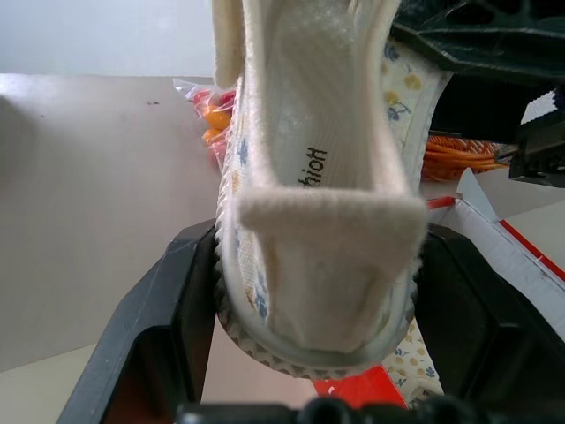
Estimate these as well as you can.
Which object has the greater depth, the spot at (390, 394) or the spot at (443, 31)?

spot at (390, 394)

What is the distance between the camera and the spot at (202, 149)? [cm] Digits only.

38.2

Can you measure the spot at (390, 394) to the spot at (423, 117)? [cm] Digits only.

12.6

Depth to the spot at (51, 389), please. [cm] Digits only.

19.2

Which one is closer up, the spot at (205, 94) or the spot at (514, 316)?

spot at (514, 316)

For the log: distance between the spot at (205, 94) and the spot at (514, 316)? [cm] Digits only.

36.5

